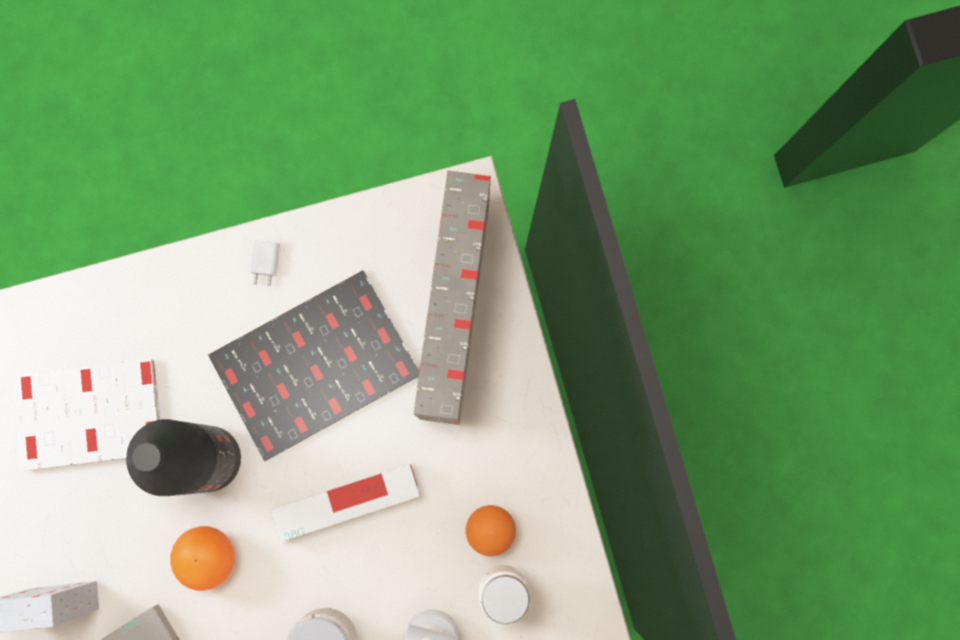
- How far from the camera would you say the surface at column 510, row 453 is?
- approximately 5.4 ft
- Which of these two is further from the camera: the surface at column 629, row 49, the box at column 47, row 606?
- the surface at column 629, row 49
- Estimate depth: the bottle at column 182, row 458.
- approximately 4.5 ft
